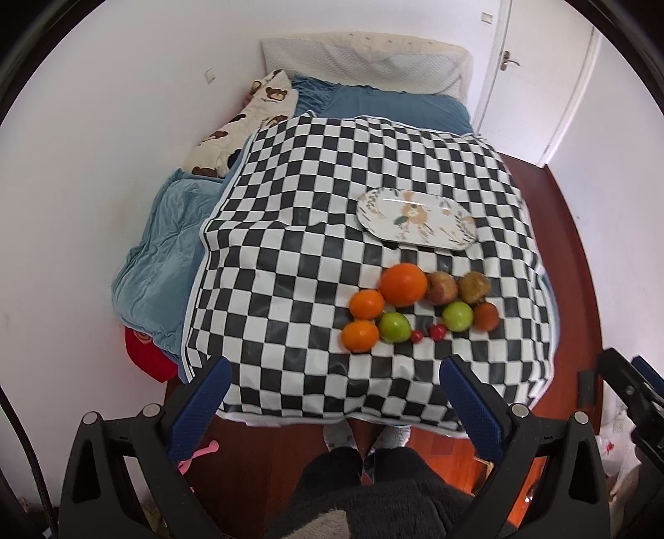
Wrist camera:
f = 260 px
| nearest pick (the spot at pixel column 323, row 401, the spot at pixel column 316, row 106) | The spot at pixel column 323, row 401 |
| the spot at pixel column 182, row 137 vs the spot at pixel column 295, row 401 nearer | The spot at pixel column 295, row 401 |
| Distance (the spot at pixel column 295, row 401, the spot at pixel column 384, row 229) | 40 centimetres |
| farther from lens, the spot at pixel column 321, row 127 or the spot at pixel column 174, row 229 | The spot at pixel column 174, row 229 |
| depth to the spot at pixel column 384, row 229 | 55 centimetres |
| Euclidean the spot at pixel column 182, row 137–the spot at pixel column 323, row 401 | 133 centimetres |
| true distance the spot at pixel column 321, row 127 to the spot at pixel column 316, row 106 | 108 centimetres |
